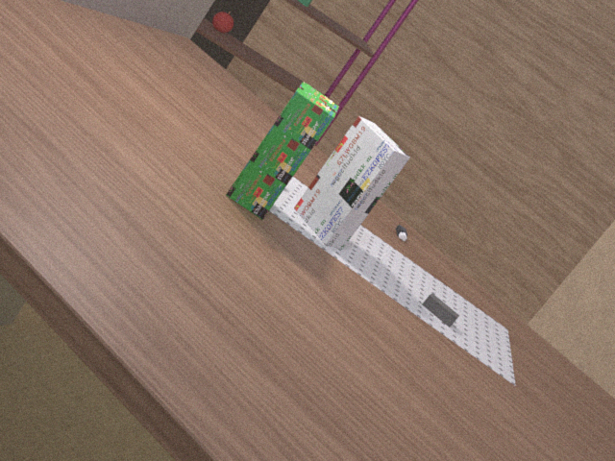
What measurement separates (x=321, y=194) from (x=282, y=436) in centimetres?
60.9

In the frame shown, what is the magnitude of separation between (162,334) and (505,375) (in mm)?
671

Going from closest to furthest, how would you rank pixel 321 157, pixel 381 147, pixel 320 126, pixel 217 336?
pixel 217 336 → pixel 320 126 → pixel 381 147 → pixel 321 157

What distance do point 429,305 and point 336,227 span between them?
0.613 feet

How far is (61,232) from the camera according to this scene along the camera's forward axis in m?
0.924

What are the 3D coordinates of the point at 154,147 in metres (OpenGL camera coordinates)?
(-0.208, 0.113, -1.294)

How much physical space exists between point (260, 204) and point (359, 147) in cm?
18.0

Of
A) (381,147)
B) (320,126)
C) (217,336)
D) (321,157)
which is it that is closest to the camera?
(217,336)

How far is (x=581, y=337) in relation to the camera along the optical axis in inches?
95.59

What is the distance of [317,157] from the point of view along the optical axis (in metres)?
1.807

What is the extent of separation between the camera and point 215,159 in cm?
141.2

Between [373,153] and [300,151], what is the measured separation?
0.438ft

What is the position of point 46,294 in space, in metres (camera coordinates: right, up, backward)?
(-0.228, -0.056, -0.831)

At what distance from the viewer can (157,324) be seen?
88.7cm

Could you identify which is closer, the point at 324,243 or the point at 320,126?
the point at 320,126

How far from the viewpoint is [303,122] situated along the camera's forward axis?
4.152 feet

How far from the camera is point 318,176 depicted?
1422 mm

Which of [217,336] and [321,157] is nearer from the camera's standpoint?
[217,336]

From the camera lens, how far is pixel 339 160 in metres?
1.400

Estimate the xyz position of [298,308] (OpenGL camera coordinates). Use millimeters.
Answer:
(-11, -92, -1124)

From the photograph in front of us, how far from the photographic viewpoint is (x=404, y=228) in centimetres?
169.6

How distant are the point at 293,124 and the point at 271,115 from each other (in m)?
0.603
